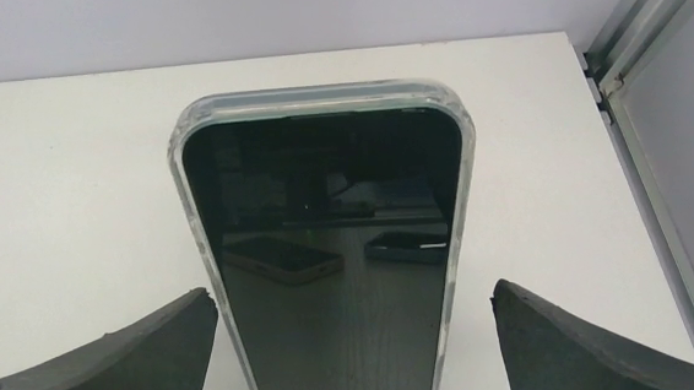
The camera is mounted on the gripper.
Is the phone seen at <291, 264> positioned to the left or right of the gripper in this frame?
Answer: left
